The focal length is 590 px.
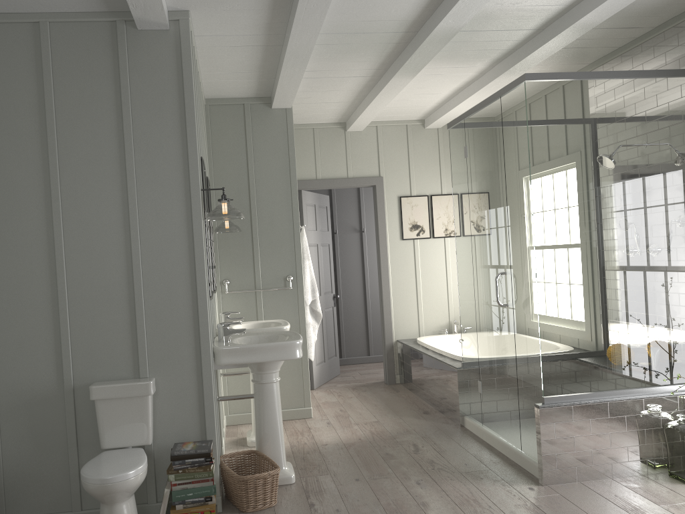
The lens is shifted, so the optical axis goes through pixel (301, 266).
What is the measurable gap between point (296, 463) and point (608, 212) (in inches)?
99.3

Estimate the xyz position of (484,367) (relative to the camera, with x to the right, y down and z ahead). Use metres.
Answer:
(1.30, 0.72, 4.20)

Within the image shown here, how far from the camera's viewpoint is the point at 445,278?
6.33 m

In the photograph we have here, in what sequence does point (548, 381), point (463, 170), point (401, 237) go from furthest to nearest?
point (401, 237), point (463, 170), point (548, 381)

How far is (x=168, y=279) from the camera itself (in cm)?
326

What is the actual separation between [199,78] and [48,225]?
1592mm

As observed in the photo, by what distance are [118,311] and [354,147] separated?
3.68 metres

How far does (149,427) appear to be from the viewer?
3.14m

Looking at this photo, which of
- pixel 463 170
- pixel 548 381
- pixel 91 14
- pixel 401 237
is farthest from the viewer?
pixel 401 237

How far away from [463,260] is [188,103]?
237 centimetres

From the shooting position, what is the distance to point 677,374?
351cm

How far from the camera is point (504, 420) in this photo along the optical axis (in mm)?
3938

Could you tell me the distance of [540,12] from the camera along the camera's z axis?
358 cm

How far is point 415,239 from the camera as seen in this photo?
628 centimetres

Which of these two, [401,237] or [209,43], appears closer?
[209,43]

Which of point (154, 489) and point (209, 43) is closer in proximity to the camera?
point (154, 489)

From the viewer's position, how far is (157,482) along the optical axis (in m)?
3.25

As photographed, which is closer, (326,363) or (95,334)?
(95,334)

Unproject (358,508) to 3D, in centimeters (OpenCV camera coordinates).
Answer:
(31, 132, 323)

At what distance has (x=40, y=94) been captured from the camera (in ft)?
10.4

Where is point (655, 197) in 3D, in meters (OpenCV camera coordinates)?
(2.09, -0.41, 3.49)

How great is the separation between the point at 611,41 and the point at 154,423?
4.00 m

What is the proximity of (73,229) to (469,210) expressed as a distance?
8.83 ft
